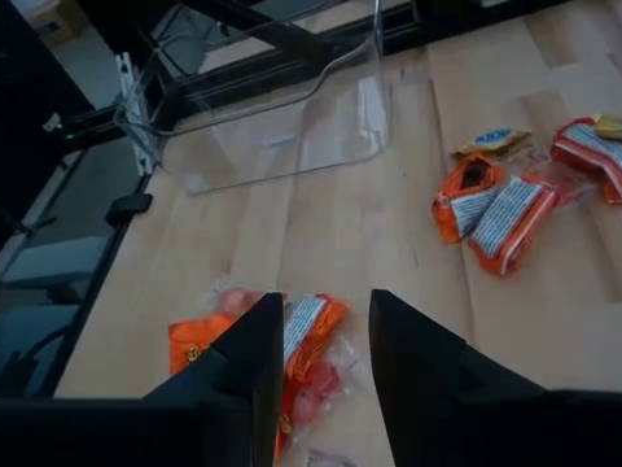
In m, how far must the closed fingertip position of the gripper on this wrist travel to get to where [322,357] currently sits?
0.177

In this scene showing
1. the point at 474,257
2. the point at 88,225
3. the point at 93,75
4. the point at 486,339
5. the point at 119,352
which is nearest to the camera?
the point at 486,339

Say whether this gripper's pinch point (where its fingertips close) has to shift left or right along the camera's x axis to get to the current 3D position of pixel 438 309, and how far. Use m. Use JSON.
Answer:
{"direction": "right", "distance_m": 0.080}

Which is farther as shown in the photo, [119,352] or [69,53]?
[69,53]

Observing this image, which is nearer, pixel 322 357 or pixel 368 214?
pixel 322 357

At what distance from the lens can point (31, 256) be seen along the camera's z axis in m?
0.839

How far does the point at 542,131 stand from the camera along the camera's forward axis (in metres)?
0.344

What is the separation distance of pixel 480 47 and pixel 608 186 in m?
0.225

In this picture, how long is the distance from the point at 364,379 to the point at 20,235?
8.665ft

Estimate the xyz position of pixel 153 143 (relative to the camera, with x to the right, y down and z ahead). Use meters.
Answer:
(-0.156, -0.089, 0.405)

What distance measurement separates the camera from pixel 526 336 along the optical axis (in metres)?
0.250

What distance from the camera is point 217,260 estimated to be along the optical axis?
0.376 meters

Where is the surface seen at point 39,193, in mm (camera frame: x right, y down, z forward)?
(-1712, -249, 2503)

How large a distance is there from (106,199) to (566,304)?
230.6 cm

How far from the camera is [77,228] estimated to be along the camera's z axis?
209.9 cm

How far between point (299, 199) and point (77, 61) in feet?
12.116

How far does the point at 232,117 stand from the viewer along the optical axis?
362 mm

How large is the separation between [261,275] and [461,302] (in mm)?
154

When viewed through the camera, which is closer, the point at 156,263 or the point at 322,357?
the point at 322,357

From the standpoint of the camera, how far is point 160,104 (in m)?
0.472

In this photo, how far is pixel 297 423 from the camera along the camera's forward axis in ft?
0.837

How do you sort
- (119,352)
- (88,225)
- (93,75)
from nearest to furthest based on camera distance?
(119,352) → (88,225) → (93,75)

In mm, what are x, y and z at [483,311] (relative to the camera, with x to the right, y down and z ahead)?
(105, 48, 268)

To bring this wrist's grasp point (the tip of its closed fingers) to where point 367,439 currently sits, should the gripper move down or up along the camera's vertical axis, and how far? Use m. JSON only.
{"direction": "down", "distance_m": 0.098}

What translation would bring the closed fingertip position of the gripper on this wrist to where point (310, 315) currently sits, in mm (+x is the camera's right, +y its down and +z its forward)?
(-2, 36, 173)

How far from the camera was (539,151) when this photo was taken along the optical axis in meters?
0.326

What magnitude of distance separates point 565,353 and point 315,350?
13.9 centimetres
